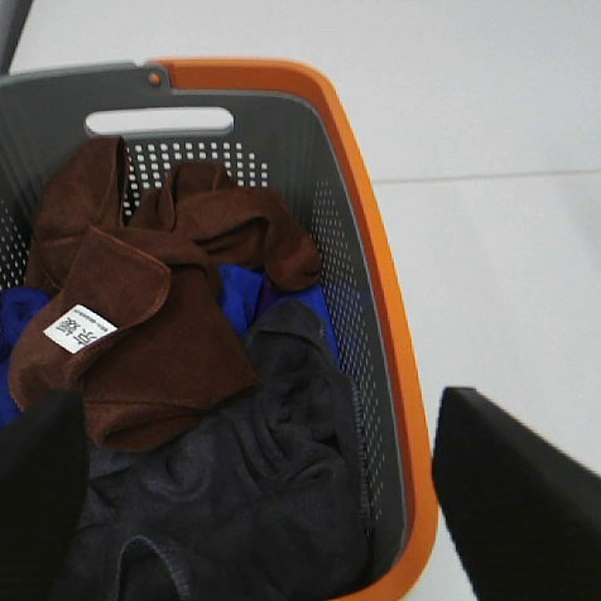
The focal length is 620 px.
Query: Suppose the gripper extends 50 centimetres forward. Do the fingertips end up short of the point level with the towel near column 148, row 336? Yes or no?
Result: no
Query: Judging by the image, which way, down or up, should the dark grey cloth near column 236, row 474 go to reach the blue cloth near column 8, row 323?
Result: up
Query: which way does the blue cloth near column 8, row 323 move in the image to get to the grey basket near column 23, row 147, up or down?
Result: up
